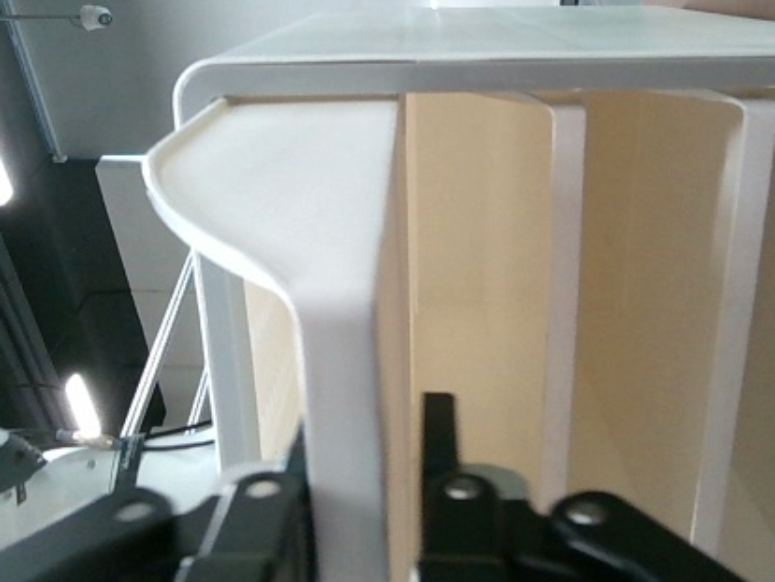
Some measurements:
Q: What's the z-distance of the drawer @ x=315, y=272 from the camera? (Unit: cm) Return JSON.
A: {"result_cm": 11.7}
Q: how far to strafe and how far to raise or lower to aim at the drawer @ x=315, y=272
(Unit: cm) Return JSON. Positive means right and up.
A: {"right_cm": -0.7, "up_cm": 5.2}
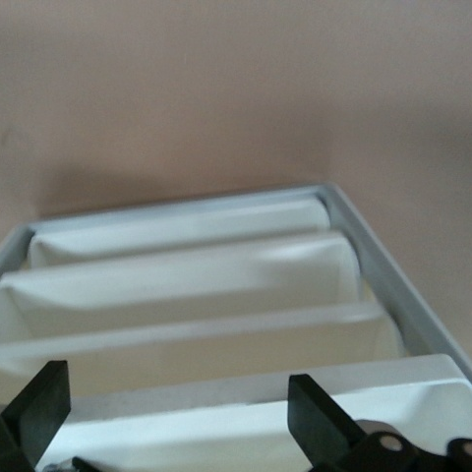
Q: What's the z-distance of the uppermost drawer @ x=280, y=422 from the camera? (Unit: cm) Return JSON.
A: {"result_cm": 16.7}
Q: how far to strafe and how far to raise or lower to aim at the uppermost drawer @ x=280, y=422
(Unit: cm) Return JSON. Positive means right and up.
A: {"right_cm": 4.4, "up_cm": -1.8}
